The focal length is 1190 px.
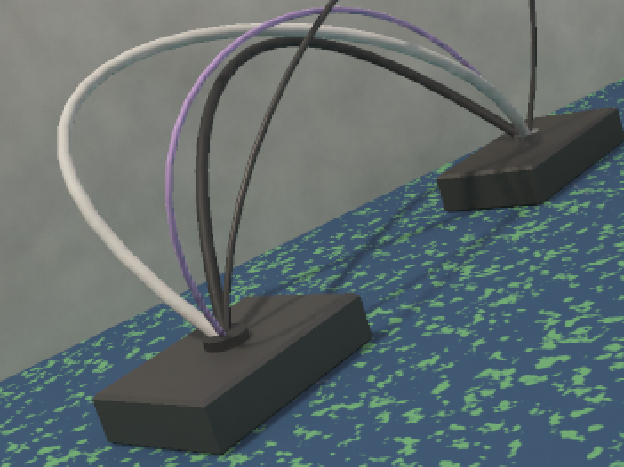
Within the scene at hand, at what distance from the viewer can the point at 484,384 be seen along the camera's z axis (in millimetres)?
495

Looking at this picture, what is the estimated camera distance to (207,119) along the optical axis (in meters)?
0.633

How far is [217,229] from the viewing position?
2.544 feet

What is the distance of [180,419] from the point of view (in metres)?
0.509

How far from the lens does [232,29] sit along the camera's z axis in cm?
65.3

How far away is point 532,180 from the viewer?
70.7 centimetres

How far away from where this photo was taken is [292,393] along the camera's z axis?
1.756 ft

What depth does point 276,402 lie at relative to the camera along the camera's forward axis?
527mm
